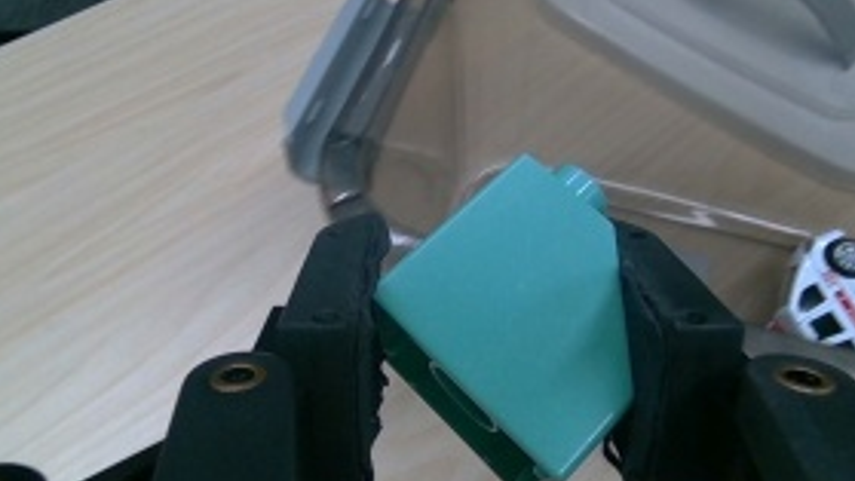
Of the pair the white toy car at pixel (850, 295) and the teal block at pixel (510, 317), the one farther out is the white toy car.
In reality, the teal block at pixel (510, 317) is 3.5 cm wide.
